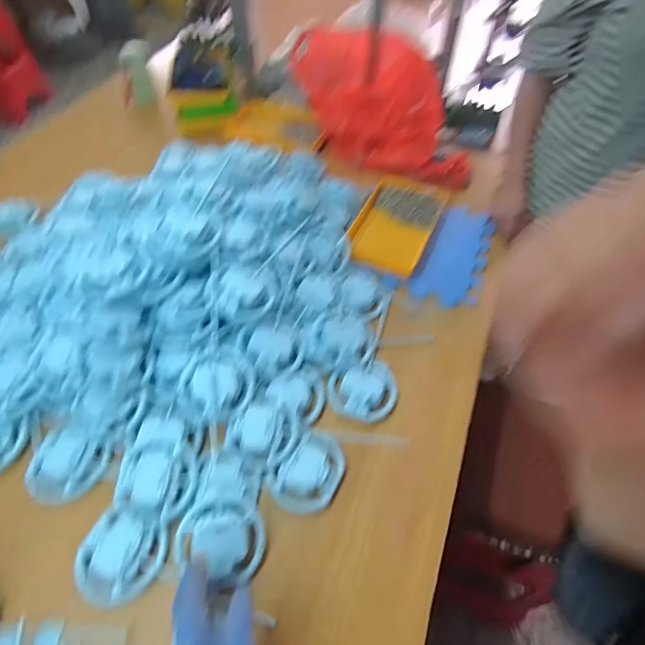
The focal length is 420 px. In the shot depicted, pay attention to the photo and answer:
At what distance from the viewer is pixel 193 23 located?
1.551 metres

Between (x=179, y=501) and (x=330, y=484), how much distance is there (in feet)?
0.646

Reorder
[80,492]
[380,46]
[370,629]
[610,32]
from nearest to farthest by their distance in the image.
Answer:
[370,629], [80,492], [610,32], [380,46]

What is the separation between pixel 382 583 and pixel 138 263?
21.90 inches

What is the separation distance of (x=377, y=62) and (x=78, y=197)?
0.755 meters

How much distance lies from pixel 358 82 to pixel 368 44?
0.084 meters

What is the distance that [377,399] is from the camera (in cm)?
63.9

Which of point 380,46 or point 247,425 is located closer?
point 247,425

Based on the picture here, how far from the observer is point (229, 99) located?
3.834 ft

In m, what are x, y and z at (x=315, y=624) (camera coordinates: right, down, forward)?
(-0.008, 0.350, 0.488)

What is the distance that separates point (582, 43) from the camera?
0.748 metres

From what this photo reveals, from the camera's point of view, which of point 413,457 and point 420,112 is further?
point 420,112

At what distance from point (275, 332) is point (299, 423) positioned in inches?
5.88

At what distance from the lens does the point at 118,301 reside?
60.7 centimetres

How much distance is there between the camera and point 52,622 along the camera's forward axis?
0.476 metres

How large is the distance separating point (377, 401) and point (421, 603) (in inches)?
10.12

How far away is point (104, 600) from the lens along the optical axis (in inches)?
19.05

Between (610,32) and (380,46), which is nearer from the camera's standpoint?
(610,32)

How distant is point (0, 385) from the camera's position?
2.083 ft

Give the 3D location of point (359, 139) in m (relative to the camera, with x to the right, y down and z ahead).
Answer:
(0.093, -0.459, 1.059)

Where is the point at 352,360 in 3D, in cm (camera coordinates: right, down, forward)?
(4.9, 6.1, 67.9)

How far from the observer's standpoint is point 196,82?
113.7 centimetres

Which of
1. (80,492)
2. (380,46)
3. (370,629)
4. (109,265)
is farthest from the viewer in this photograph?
(380,46)
